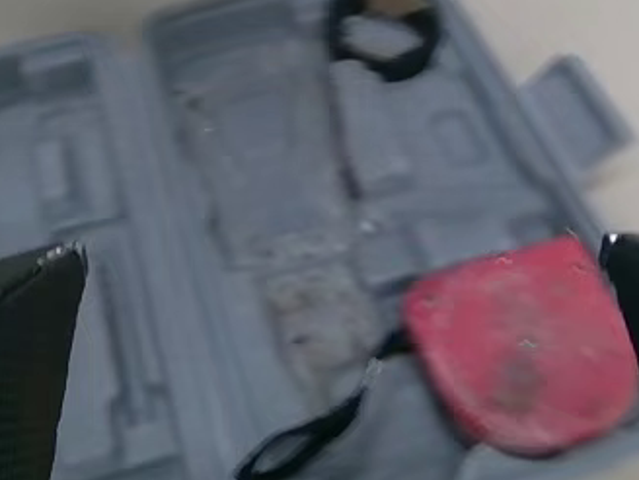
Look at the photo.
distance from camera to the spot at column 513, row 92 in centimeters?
Approximately 26.3 cm.
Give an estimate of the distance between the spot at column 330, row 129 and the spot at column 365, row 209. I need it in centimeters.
They're about 3.6 cm apart.
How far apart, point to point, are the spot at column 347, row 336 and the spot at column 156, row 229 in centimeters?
Around 6.7 cm.
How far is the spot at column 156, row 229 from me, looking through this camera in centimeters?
Its depth is about 23.7 cm.
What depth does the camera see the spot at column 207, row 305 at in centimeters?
The spot at column 207, row 305 sits about 22.6 cm away.
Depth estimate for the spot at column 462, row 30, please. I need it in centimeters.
It's 28.3 cm away.
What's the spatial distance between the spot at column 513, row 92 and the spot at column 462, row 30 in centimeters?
Straight line: 3.6 cm.
